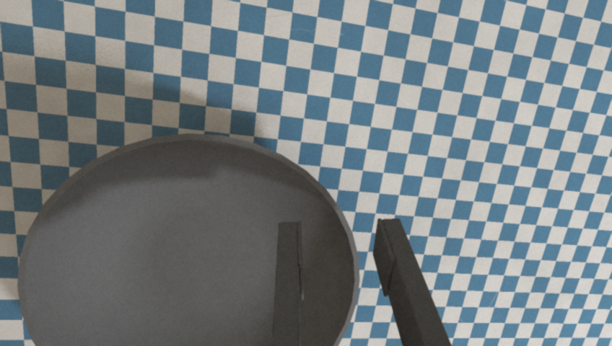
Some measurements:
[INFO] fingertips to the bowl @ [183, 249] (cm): 10.7
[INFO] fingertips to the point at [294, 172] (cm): 4.1
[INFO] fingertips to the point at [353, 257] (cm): 4.0
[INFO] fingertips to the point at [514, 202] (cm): 16.5
